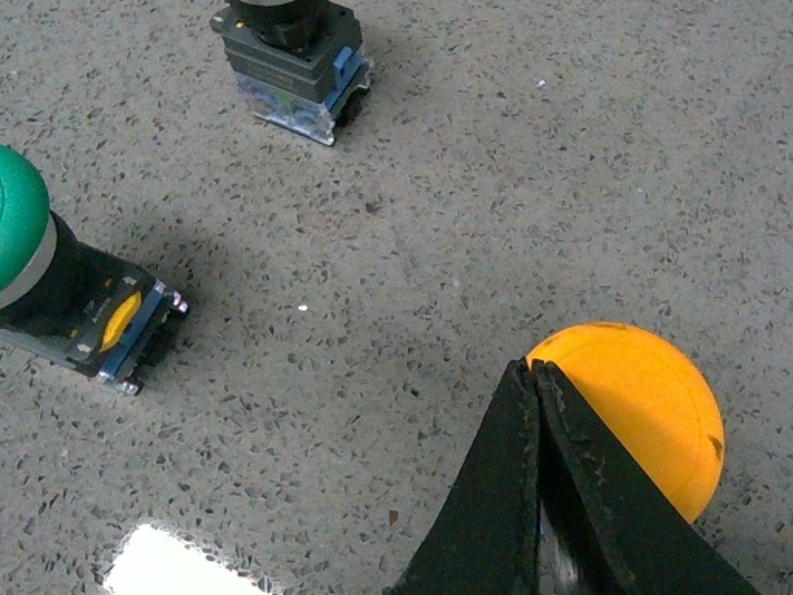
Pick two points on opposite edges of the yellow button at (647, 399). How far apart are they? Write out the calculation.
Real span ≈ 3.5 cm
Opposite edges: (573, 326), (721, 473)
Span in pixels = √((721 - 573)² + (473 - 326)²) = 209 px
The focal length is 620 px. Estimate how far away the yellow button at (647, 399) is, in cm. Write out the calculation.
Distance = focal length × real span / span in pixels = 620 × 3.5 / 209 = 10.4 cm
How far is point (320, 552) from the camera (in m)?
0.17
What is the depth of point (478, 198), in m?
0.21
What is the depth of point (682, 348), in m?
0.20
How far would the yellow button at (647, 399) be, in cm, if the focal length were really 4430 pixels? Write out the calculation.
Distance = focal length × real span / span in pixels = 4430 × 3.5 / 209 = 74.2 cm
